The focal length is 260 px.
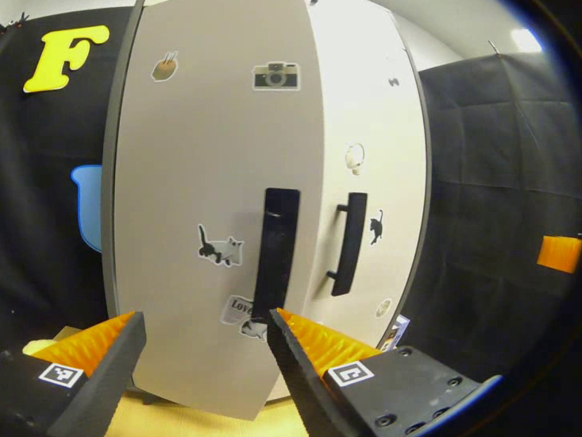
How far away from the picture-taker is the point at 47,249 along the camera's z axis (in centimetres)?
49.6

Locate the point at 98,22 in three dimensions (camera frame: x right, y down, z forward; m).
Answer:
(-0.589, -0.798, 0.432)

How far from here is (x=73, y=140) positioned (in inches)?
19.31

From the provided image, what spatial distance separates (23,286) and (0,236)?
0.705 feet

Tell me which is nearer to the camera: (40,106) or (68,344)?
(68,344)

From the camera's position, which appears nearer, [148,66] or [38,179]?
[148,66]

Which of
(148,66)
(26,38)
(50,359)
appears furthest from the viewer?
(26,38)

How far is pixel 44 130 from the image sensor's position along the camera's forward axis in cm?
43.5

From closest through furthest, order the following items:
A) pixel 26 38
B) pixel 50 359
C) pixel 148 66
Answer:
pixel 50 359
pixel 148 66
pixel 26 38

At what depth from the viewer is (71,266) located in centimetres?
54.6

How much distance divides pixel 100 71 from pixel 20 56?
0.40 meters

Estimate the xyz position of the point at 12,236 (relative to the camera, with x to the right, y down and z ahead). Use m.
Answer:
(-0.830, 0.099, 0.423)

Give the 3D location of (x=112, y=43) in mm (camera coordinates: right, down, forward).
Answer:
(-519, -659, 480)

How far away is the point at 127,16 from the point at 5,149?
70.4 centimetres

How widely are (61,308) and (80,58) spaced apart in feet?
3.23

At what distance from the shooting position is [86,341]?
79 mm

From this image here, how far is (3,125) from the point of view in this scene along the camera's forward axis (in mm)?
342

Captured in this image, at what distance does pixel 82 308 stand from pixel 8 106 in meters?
0.84

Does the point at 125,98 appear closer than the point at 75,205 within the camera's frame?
Yes

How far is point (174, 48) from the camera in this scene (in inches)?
9.09

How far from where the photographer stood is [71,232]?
53.4 centimetres

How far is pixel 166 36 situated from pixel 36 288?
0.90 m

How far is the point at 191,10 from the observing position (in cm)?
22.0
